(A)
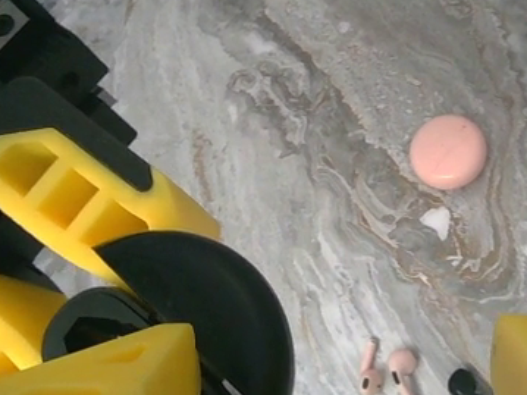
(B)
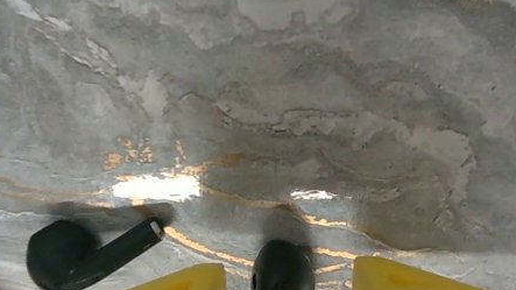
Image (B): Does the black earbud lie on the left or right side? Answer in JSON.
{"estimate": "left"}
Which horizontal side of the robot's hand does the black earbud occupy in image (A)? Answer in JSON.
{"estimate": "right"}
